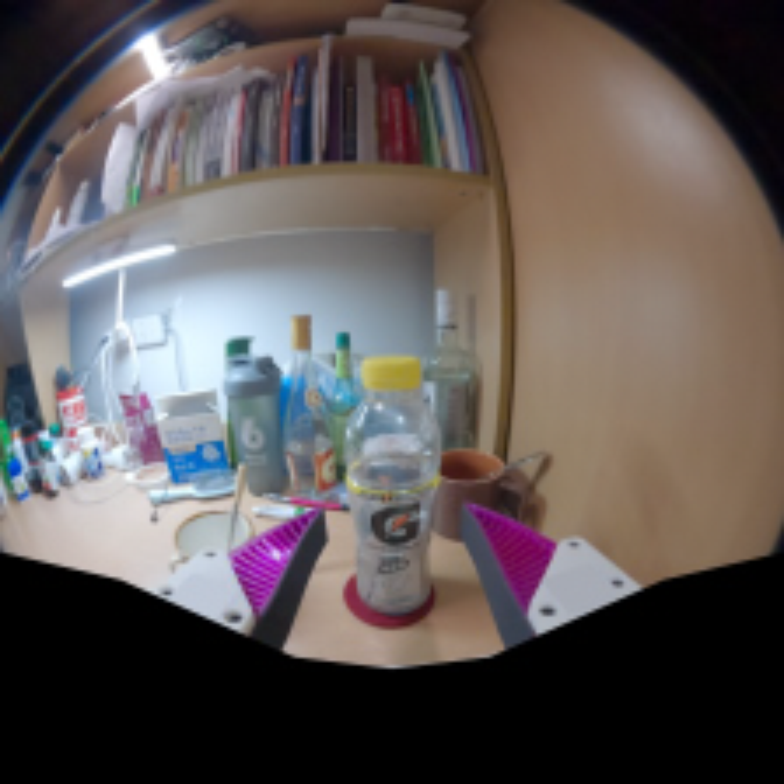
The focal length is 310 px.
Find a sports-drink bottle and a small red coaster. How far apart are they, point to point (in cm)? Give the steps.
Sports-drink bottle: pixel (393, 484), depth ≈ 19.0 cm
Small red coaster: pixel (393, 621), depth ≈ 23.2 cm
Offset across the image ≈ 16.3 cm
Depth offset = 23.2 − 19.0 = 4.2 cm
Total distance = √(offset across the image² + depth offset²) = √(16.3² + 4.2²) = 16.8 cm
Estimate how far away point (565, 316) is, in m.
0.287
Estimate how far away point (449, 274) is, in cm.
53.9
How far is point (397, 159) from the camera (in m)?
0.356
